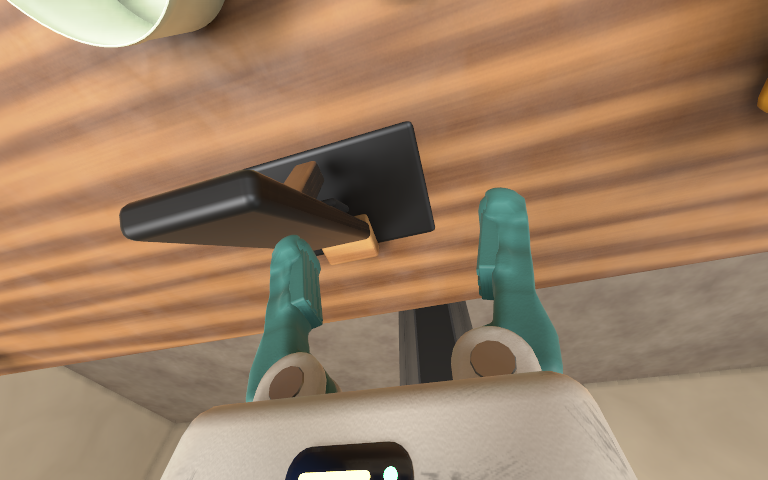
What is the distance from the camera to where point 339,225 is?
0.639 ft

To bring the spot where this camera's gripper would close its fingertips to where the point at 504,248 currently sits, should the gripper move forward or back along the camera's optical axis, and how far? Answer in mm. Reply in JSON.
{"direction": "back", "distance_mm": 37}

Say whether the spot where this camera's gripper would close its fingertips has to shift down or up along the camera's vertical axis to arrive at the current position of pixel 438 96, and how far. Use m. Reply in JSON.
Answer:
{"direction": "up", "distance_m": 0.117}

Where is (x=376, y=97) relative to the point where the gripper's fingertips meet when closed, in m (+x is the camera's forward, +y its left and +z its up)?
(0.111, 0.010, 0.117)

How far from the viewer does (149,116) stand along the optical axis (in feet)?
0.815

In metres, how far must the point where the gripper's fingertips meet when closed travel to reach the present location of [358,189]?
0.172

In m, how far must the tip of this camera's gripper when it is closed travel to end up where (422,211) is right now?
0.182

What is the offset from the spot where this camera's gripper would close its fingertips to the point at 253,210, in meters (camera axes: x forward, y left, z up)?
(-0.011, 0.056, 0.008)

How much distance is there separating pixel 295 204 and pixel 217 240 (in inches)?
2.10

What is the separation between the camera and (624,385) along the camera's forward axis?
6.772ft

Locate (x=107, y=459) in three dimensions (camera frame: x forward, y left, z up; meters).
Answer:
(2.308, 2.295, -1.822)

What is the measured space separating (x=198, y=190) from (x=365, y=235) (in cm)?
16.2

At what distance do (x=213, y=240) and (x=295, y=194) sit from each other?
5.5 cm

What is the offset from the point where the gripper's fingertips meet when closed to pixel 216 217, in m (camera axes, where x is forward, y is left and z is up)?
(-0.010, 0.072, 0.006)

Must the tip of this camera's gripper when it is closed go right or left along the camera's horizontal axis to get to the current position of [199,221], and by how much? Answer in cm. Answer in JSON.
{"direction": "left", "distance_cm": 8.0}

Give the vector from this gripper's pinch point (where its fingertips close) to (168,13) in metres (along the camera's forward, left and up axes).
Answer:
(0.026, 0.119, 0.118)

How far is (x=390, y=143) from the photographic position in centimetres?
25.5

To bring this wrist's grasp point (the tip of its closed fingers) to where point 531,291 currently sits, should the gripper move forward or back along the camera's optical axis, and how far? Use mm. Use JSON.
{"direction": "back", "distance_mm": 50}

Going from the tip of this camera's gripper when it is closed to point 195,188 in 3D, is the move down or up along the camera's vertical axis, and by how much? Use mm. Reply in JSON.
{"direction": "up", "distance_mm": 17}

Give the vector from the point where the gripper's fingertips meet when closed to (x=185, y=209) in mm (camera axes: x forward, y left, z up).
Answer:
(-10, 84, 9)
